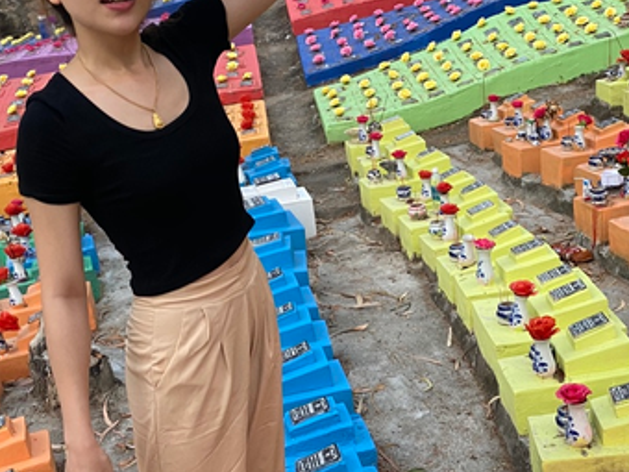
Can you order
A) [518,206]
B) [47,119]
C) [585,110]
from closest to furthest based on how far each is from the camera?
[47,119], [518,206], [585,110]

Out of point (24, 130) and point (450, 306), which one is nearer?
point (24, 130)

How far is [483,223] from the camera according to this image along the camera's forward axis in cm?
766

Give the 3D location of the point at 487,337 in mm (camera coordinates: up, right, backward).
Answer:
(-670, 1144, -6137)

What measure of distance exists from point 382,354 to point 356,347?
26 cm

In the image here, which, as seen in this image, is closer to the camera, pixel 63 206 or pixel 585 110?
pixel 63 206

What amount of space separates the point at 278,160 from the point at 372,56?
4.53m

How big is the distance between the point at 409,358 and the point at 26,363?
303 cm

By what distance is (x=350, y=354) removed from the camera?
7.30 metres

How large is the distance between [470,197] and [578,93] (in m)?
4.63

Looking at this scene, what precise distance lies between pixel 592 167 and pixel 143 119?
6411mm

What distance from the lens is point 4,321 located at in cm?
759

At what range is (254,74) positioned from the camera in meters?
14.7

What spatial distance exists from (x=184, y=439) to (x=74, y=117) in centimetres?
107

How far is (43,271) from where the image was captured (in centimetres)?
297

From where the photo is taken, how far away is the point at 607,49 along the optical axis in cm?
1236

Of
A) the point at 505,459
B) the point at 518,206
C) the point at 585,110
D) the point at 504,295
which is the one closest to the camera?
the point at 505,459

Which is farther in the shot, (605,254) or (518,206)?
(518,206)

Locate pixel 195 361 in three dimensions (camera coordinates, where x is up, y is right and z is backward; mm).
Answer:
(-407, -379, -3074)

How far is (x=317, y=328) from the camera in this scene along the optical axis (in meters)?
6.33

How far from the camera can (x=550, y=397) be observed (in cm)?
527

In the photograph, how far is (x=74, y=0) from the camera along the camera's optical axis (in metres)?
2.90

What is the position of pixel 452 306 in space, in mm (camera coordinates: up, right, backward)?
(-558, 1098, -7438)
